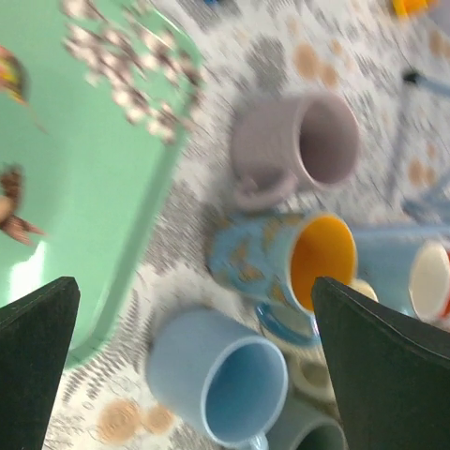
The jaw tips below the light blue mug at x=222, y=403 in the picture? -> No.
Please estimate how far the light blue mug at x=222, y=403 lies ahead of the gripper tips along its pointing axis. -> 3.5 centimeters.
